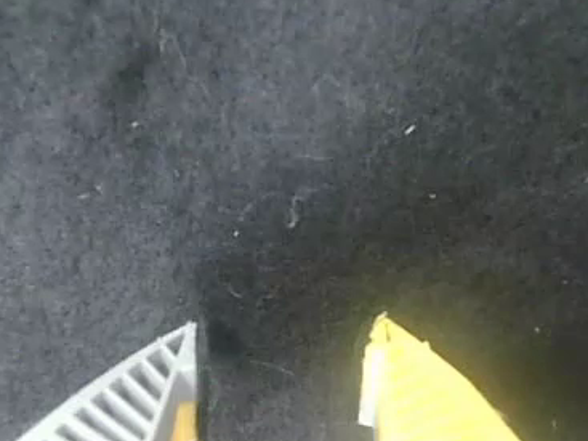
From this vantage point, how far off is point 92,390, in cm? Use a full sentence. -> The distance between the lens and point 92,390 is 10.5 centimeters.
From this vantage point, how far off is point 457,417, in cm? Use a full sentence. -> The distance between the lens and point 457,417 is 9.6 centimeters.
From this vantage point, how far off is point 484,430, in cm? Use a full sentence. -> The distance between the lens and point 484,430 is 9.3 centimeters.
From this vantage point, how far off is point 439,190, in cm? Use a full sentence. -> The distance between the lens and point 439,190 is 11.7 centimeters.
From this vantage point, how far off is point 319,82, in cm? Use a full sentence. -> The distance between the lens and point 319,82 is 11.2 centimeters.
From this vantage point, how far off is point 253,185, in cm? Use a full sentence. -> The distance between the lens and point 253,185 is 11.7 centimeters.
